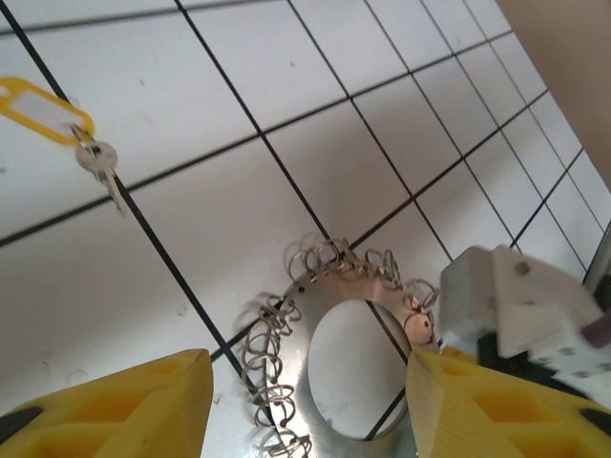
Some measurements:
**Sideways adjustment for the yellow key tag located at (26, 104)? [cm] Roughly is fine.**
left: 14 centimeters

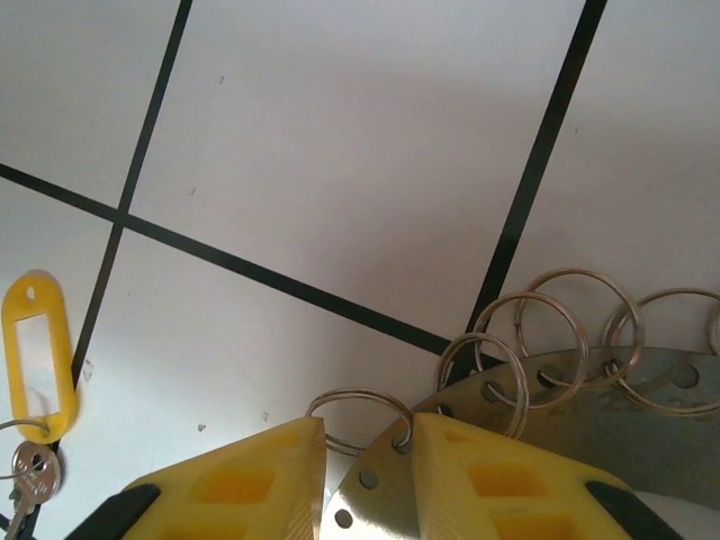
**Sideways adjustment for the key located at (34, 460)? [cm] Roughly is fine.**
left: 10 centimeters

